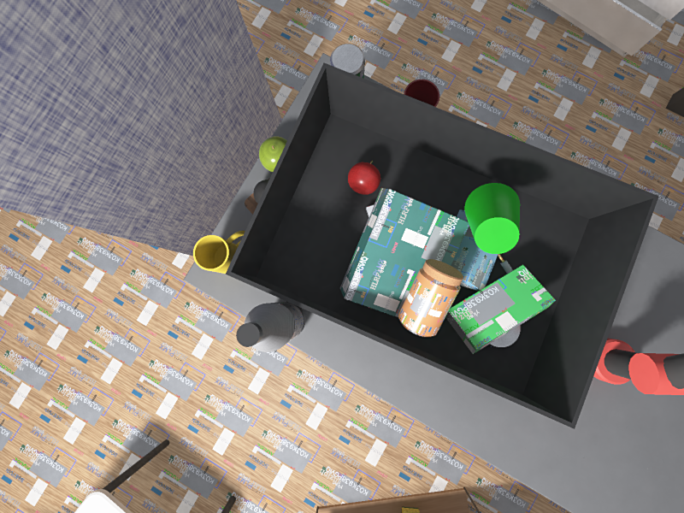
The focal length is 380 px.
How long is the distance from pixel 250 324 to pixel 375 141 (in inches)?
19.92

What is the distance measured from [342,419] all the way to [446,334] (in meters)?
1.075

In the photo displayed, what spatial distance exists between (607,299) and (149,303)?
173.2cm

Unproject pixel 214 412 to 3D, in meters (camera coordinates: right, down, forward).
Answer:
(-0.567, 0.692, 1.673)

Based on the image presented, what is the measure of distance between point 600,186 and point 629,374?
12.76 inches

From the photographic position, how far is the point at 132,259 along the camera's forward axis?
1753 millimetres

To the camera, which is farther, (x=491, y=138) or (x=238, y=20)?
(x=238, y=20)

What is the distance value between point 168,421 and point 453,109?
1941mm

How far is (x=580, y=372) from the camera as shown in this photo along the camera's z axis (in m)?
0.612

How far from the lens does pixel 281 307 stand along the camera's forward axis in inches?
23.47

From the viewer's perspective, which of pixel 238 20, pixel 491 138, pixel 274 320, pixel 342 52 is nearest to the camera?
pixel 274 320

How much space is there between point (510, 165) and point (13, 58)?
0.793 meters

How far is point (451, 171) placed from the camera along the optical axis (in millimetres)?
799

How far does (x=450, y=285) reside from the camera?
0.594 meters

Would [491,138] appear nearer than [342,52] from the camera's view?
Yes

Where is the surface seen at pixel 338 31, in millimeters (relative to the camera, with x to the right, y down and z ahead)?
(-19, -1106, 1851)

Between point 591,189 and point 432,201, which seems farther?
point 432,201

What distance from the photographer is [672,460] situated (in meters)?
0.732

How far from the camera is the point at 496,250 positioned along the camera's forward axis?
1.887 feet

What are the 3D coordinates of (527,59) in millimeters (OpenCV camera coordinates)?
(891, -949, 1815)

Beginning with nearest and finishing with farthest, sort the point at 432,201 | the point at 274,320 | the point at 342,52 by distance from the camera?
the point at 274,320
the point at 342,52
the point at 432,201

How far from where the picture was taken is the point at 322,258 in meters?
0.785

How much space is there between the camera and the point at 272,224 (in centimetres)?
73.7
